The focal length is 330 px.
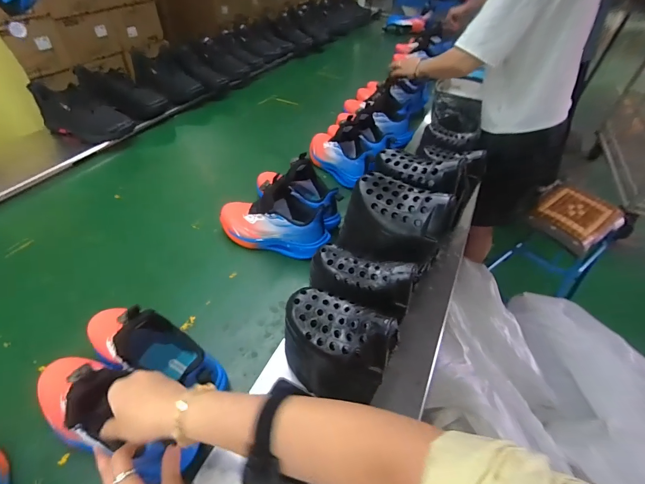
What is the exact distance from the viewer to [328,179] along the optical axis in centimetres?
97.5

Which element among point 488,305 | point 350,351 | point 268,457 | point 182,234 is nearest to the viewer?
point 268,457

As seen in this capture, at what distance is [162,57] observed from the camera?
128.6 cm

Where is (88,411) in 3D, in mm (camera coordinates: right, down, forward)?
(-267, 194, 378)

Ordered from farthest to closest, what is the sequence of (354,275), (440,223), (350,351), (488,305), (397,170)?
(488,305) → (397,170) → (440,223) → (354,275) → (350,351)

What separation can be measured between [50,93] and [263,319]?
101.0 cm

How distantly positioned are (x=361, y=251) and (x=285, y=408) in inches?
11.26

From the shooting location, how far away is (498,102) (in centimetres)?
106.5

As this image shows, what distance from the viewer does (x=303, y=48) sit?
1.82m

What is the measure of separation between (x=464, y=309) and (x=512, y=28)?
32.16 inches

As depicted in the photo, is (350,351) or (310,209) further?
(310,209)

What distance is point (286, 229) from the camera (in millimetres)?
692

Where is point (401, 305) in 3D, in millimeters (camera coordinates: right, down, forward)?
(105, 84, 437)

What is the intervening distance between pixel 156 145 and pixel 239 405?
3.322ft

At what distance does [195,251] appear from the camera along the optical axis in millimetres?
731

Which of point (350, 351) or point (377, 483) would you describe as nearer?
point (377, 483)

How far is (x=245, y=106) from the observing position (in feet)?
4.50

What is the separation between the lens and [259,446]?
0.30 metres

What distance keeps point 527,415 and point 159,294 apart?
90.1 cm

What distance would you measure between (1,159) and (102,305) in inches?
42.61

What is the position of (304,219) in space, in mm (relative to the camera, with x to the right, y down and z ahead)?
(-39, -49, 717)

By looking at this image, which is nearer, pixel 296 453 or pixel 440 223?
pixel 296 453

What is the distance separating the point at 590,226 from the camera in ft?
4.33
